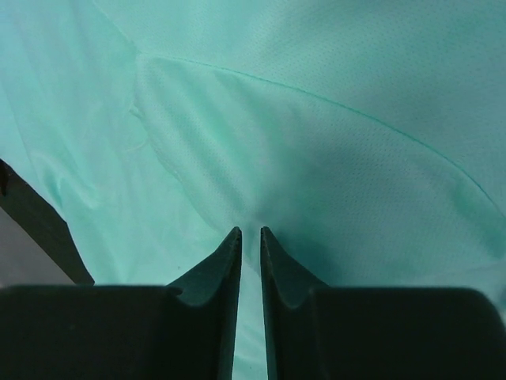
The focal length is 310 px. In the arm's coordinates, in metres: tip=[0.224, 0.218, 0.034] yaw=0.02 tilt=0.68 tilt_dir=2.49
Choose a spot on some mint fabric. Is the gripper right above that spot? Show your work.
Mint fabric: at (332, 142)
Where the gripper would land: (261, 223)
Gap right in the image ~ 0.031 m
Gap up in the image ~ 0.047 m
Image right, in the arm's axes = (cos(yaw), sin(yaw)) = (cos(0.02), sin(0.02)) = (1.000, 0.020)
Image up, in the arm's axes = (-sin(yaw), cos(yaw)) = (-0.020, 1.000)
Move = gap right * image right + gap up * image up = 0.031 * (1.000, 0.020) + 0.047 * (-0.020, 1.000) = (0.030, 0.048) m
Goal = tip + move = (0.224, 0.218) + (0.030, 0.048) = (0.254, 0.266) m
Distance to move = sqrt(0.030**2 + 0.048**2) = 0.057 m
Lined up (within 0.02 m)? 0.057 >= 0.02, so no
